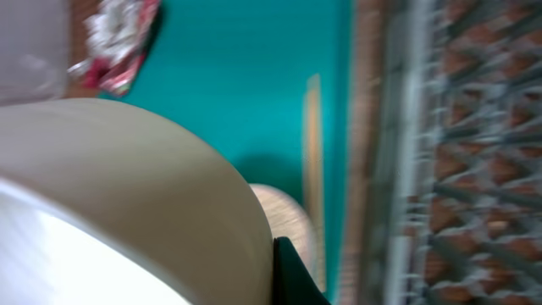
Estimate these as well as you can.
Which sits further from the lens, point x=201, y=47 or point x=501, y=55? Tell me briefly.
Point x=201, y=47, by depth.
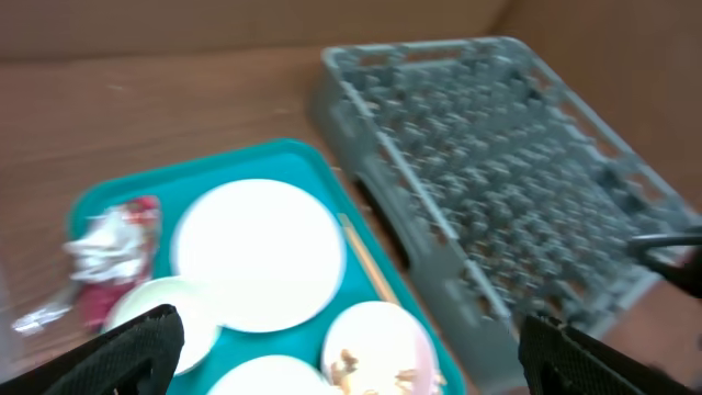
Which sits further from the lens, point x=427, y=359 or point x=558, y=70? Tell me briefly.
Point x=558, y=70, by depth.
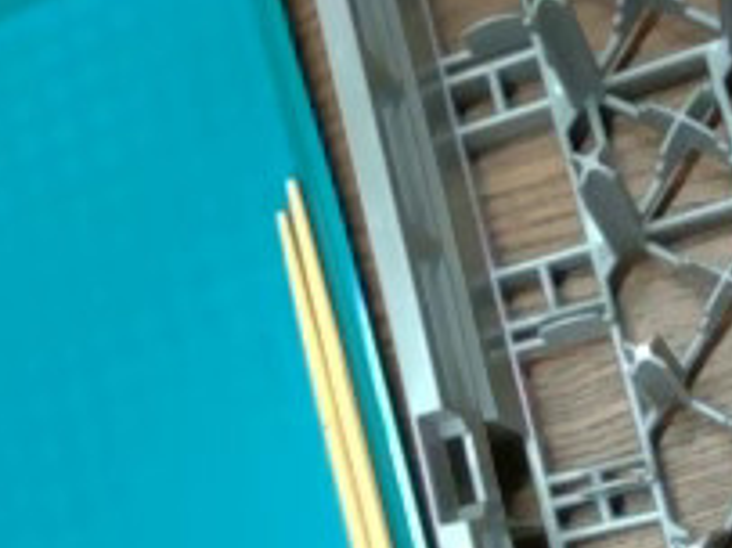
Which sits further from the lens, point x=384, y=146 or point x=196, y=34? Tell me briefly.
Point x=196, y=34, by depth.
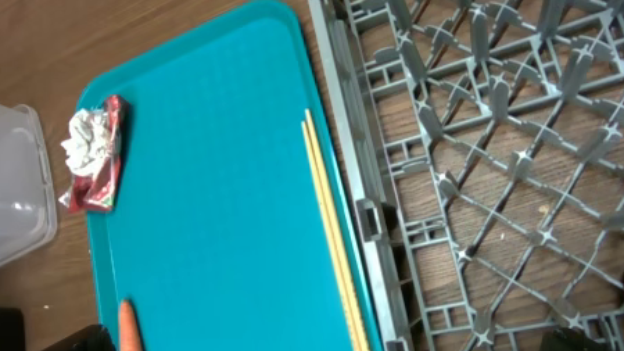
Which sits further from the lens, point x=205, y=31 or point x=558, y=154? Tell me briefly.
Point x=205, y=31, by depth.
